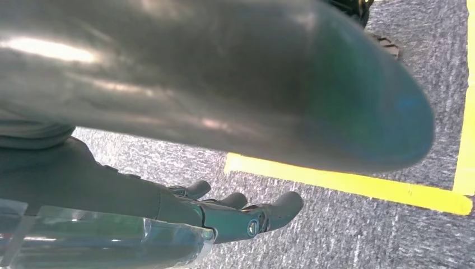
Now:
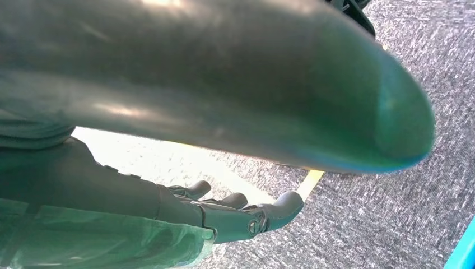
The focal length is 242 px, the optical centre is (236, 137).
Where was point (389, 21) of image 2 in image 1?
out of view
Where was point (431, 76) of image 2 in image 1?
out of view
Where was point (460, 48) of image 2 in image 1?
out of view
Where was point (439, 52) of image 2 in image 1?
out of view
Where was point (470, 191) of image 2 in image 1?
out of view
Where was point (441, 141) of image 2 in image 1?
out of view
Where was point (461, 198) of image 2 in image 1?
out of view
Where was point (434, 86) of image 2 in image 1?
out of view
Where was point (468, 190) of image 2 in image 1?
out of view
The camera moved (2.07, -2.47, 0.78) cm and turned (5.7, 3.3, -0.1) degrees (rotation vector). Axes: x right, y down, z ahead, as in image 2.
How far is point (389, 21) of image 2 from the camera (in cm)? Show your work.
Match in image 1: out of view, so can't triangulate
Depth ≈ 38.0 cm
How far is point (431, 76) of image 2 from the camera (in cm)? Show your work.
Match in image 1: out of view, so can't triangulate
Depth ≈ 33.0 cm
